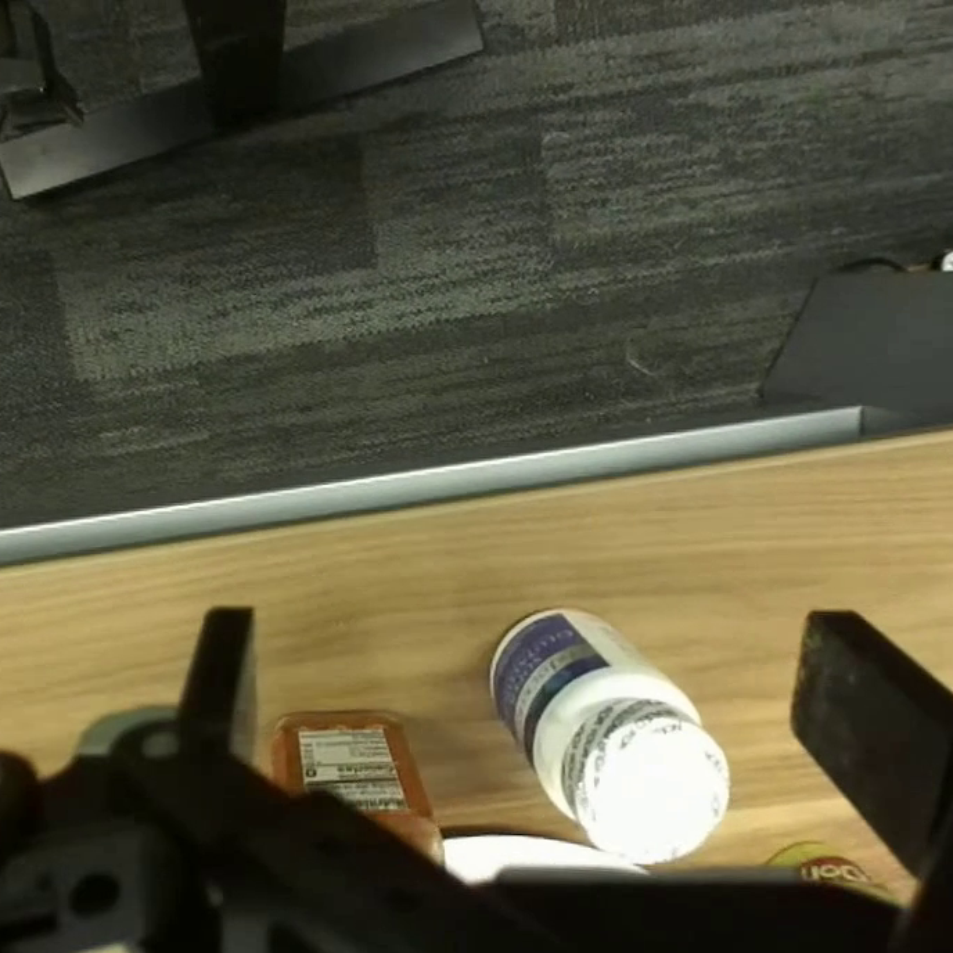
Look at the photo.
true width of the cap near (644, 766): 0.04 metres
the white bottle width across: 0.04 metres
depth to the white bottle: 0.26 metres
